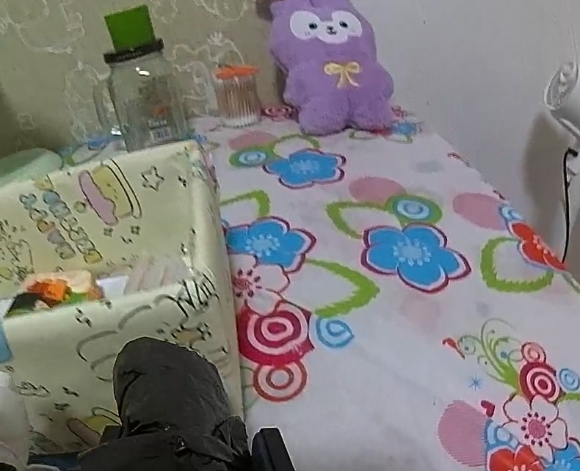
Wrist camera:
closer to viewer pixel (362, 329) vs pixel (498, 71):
pixel (362, 329)
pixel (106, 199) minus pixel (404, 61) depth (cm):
-38
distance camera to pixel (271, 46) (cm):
56
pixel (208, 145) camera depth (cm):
54
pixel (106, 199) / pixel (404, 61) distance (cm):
55
